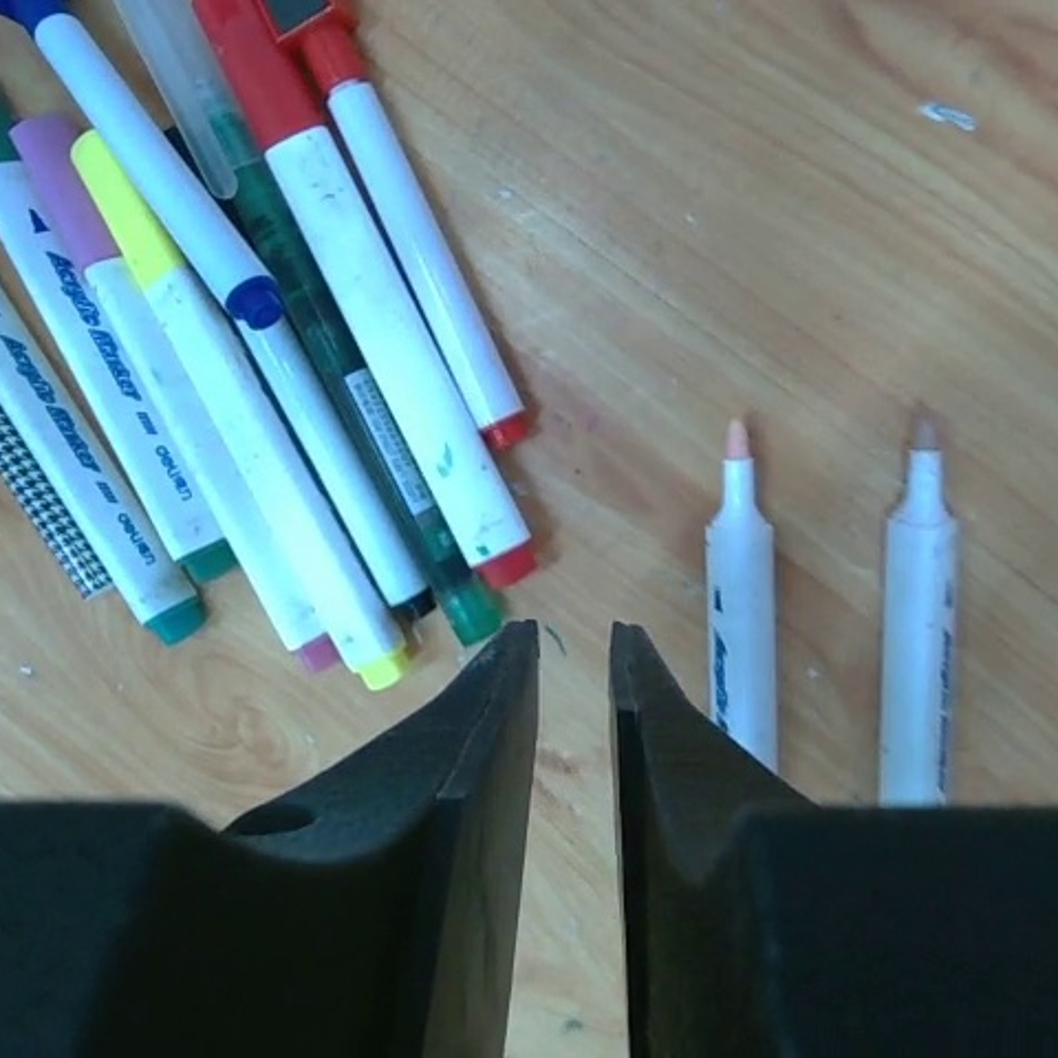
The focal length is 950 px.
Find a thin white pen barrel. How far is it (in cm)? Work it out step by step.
Position in the image: (369, 137)
Opposite edges: (344, 83), (501, 419)
Size in the image = √((501 - 344)² + (419 - 83)²) = 371 px
Physical size ≈ 6.7 cm
Distance = focal length · physical size / size in the image = 950 · 6.7 / 371 = 17.2 cm
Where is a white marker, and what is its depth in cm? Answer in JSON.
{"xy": [920, 530], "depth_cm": 17.2}
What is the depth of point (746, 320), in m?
0.177
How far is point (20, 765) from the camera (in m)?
0.229
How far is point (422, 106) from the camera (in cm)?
17.9
